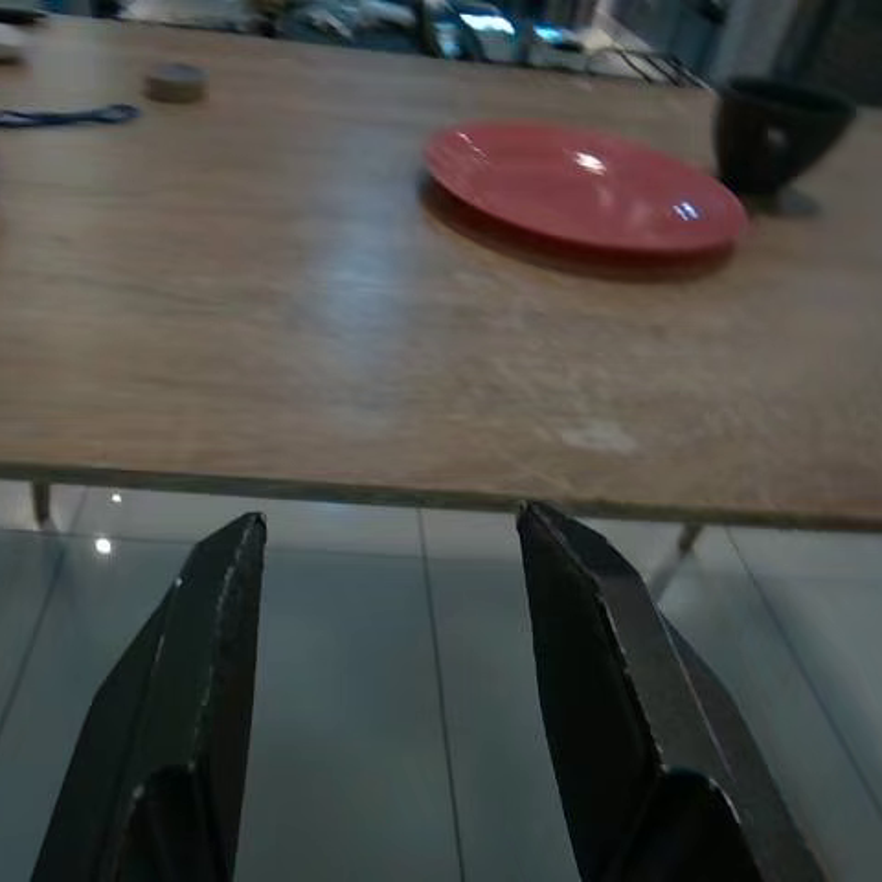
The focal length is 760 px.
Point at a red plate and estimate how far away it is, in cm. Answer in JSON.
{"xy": [577, 188], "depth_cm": 52.8}
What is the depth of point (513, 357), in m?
0.343
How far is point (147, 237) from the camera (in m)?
0.402
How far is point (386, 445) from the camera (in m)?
0.285
